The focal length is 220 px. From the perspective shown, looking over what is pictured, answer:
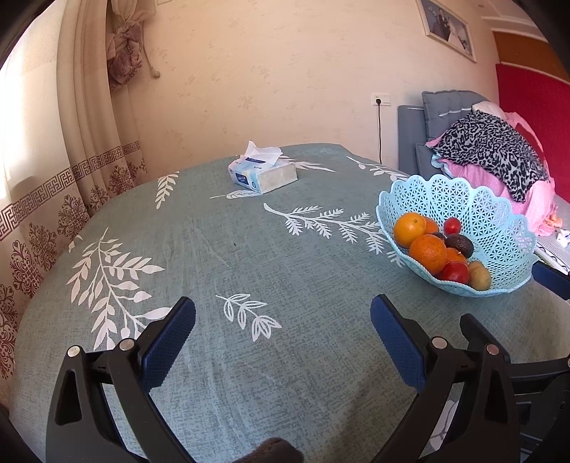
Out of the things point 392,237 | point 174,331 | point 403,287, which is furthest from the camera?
point 392,237

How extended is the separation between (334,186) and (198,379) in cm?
37.6

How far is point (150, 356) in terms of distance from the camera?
60 millimetres

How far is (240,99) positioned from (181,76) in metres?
0.37

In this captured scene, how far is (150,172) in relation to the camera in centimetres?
103.7

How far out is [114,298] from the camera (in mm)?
217

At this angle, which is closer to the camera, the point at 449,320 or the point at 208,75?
the point at 449,320

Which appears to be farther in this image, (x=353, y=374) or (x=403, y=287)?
(x=403, y=287)

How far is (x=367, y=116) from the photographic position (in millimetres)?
1246

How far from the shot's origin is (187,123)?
98.4cm

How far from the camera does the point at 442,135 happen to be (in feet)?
3.72

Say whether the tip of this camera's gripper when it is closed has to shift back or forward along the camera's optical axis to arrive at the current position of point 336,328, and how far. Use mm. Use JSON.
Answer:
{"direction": "forward", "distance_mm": 40}

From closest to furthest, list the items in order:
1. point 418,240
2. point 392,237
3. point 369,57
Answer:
point 418,240, point 392,237, point 369,57

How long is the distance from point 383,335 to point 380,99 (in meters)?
1.61

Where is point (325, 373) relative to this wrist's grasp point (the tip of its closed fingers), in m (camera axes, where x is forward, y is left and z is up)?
(0.006, -0.032, -0.066)

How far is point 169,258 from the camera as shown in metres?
0.28

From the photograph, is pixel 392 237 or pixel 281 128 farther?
pixel 281 128

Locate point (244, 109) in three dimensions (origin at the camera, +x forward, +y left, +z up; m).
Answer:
(1.041, 0.208, 0.681)

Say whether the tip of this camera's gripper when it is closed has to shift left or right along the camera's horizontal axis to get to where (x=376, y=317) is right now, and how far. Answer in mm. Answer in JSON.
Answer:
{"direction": "right", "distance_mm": 49}

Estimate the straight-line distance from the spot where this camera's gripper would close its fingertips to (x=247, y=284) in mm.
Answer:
107

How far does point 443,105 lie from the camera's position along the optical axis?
106.1cm

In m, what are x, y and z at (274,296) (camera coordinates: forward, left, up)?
(0.210, 0.008, -0.060)

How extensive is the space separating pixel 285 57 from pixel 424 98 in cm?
98.8

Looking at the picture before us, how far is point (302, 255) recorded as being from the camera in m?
0.26

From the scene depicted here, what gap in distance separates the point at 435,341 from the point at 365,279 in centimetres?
15.2

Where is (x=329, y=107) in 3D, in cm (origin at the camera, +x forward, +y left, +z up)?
(115.8, -28.8, 77.9)

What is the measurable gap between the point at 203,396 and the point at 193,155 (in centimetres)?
118.6
